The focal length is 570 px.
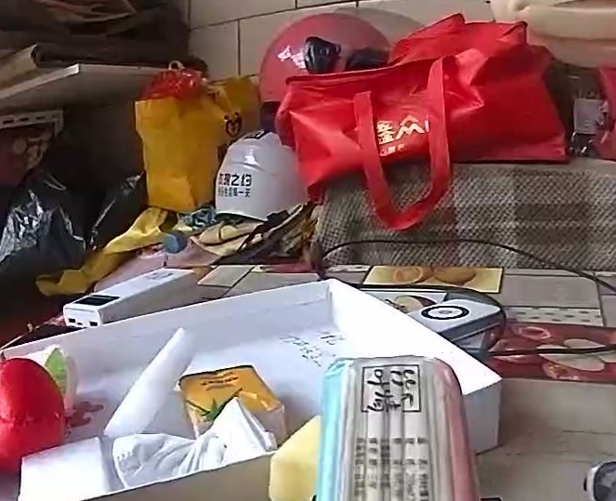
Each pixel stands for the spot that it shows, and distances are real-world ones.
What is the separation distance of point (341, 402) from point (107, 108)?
1399 millimetres

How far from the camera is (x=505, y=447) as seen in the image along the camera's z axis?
0.960ft

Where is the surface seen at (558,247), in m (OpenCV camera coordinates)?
(0.328, -0.012, 0.709)

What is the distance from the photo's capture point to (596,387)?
34.8 centimetres

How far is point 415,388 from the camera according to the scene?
10.1 centimetres

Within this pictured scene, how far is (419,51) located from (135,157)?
797mm

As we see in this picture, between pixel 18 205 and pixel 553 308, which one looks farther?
pixel 18 205

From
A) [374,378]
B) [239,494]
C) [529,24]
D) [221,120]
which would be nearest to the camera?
[374,378]

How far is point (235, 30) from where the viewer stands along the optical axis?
1.218 metres

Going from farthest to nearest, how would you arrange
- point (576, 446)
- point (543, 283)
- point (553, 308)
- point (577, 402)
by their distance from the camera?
1. point (543, 283)
2. point (553, 308)
3. point (577, 402)
4. point (576, 446)

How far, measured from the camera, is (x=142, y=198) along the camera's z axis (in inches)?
42.62

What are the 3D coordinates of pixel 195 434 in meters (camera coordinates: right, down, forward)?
(-0.063, 0.097, 0.297)

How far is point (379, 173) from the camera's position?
30.25 inches

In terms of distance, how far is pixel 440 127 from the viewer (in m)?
0.711

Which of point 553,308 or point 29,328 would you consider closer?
point 553,308

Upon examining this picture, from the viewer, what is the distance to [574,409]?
0.322 m

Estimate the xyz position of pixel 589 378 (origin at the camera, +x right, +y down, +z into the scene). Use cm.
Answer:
(19.6, 8.5, 35.9)

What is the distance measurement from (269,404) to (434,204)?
1.591ft

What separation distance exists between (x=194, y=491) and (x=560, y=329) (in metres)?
0.356

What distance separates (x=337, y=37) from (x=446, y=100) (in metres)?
0.294

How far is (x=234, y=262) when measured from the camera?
3.033 feet

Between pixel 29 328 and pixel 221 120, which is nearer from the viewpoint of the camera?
pixel 221 120

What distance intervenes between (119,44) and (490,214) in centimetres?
77.1
